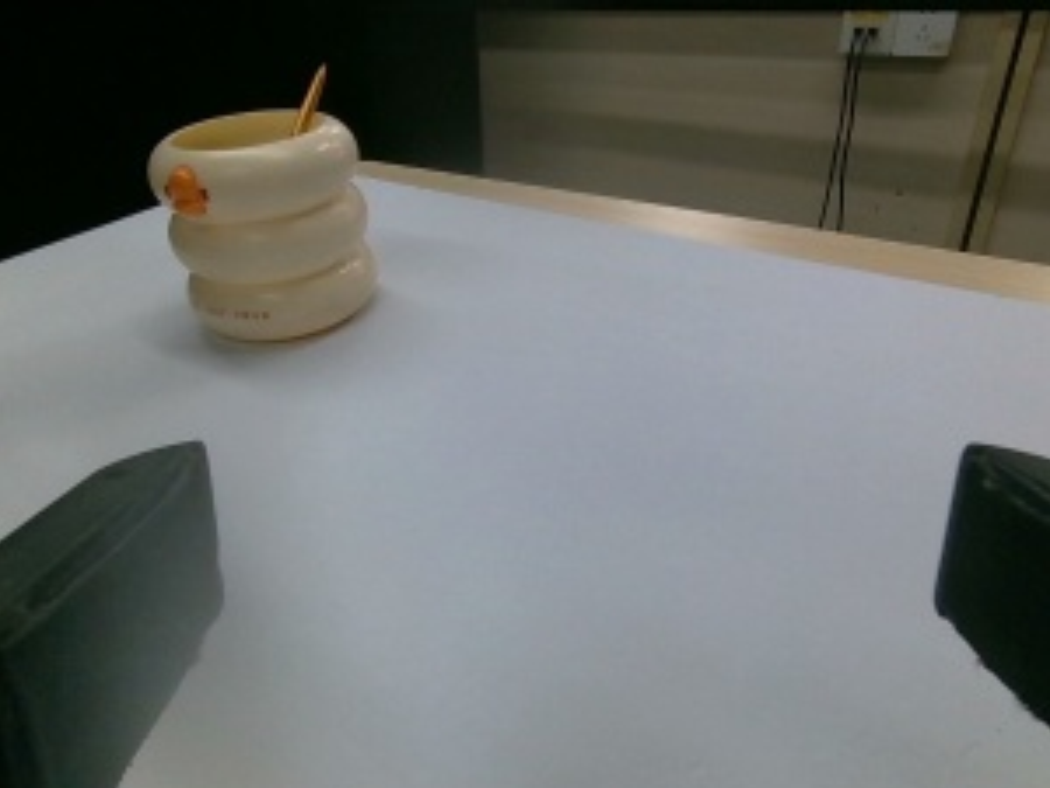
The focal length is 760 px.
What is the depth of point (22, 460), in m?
0.326
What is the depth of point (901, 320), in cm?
37.0
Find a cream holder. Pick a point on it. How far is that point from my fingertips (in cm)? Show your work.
Where the fingertips would meet: at (570, 464), depth ≈ 11.2 cm
Cream holder: at (257, 187), depth ≈ 34.7 cm
Forward = object depth − fingertip depth = 34.7 − 11.2 = 23.5 cm
Right of the fingertips ≈ -12.4 cm
Down from the fingertips ≈ -11.3 cm
Total distance = √(forward² + right² + down²) = √(23.5² + (-12.4)² + (-11.3)²) = 28.9 cm
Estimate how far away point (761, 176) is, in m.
1.491
